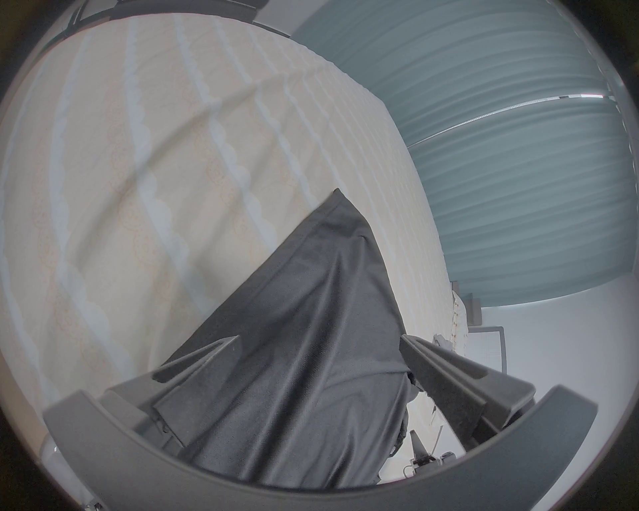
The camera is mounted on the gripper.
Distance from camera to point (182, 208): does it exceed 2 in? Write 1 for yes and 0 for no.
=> 1
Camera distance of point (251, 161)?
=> 14.9 cm.
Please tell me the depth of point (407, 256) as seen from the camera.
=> 41.6 cm.
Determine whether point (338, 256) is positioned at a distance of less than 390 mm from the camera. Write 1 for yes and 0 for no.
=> 1
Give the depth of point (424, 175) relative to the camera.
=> 114.0 cm.
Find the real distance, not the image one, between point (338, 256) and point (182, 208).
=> 16.5 cm.
